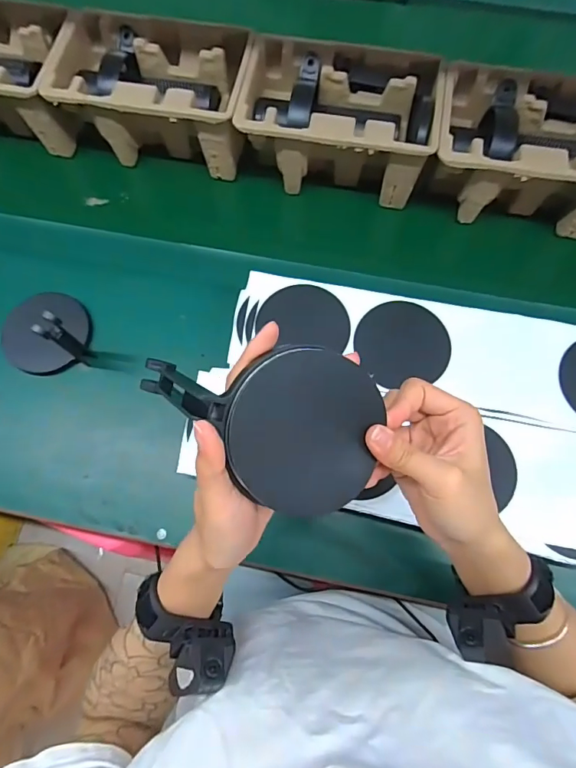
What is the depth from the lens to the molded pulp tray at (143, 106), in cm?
56.2
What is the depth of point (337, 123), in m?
0.499
